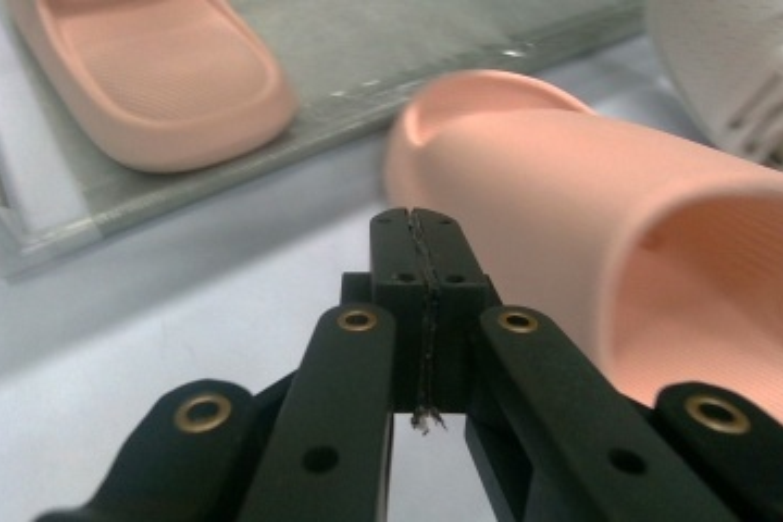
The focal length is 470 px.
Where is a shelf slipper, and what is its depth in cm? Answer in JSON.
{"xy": [155, 75], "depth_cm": 19.2}
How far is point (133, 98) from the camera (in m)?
0.184
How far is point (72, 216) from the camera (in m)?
0.187
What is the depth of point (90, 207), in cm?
18.6
